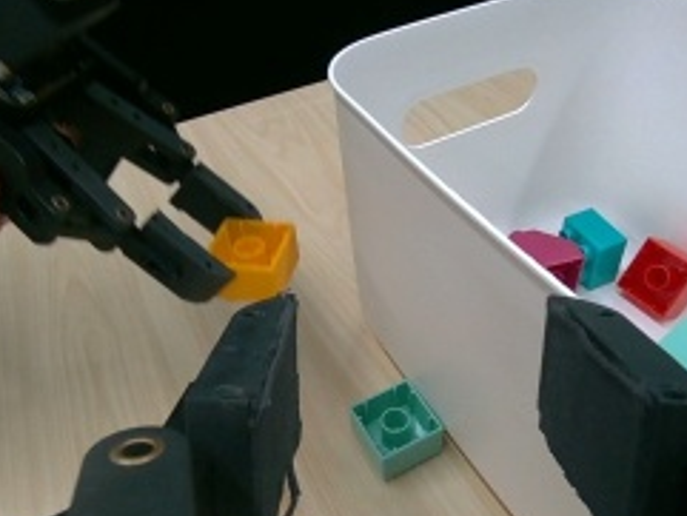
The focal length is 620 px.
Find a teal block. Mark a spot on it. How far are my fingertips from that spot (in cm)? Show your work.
Where the fingertips would meet: at (415, 337), depth ≈ 11.2 cm
Teal block: at (400, 426), depth ≈ 28.5 cm
Ahead = object depth - fingertip depth = 28.5 - 11.2 = 17.3 cm
Right of the fingertips ≈ 0.7 cm
Down from the fingertips ≈ 5.1 cm
Straight-line distance = sqrt(ahead^2 + right^2 + down^2) = sqrt(17.3^2 + 0.7^2 + 5.1^2) = 18.0 cm
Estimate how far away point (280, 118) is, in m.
0.514
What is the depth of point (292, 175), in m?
0.455
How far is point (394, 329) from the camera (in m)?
0.285
